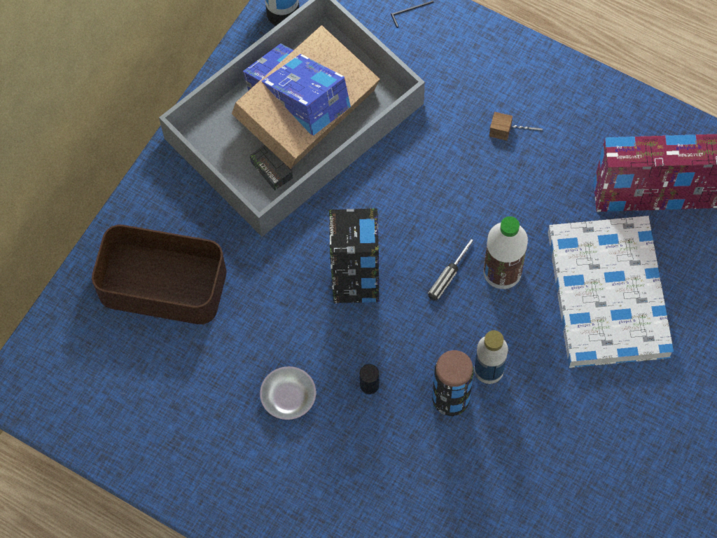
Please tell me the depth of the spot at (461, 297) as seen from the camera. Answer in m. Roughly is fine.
~2.7 metres.
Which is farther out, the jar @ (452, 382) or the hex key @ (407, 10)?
The hex key.
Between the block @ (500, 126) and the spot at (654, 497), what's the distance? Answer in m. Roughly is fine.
~0.7 metres.
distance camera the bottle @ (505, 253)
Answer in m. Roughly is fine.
~2.6 metres.
